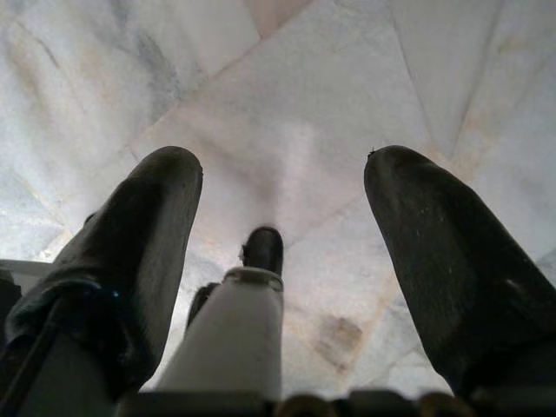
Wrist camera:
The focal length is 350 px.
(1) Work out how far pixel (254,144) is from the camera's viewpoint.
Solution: Roughly 61.7 centimeters from the viewpoint.
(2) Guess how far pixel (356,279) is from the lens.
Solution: Looks like 64.7 centimeters.
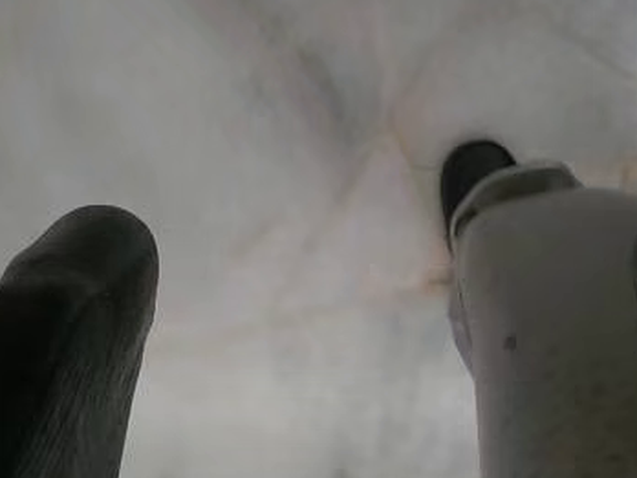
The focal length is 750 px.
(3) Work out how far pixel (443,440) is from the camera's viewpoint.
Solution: Roughly 64.5 centimeters from the viewpoint.
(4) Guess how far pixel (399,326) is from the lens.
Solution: Looks like 62.4 centimeters.
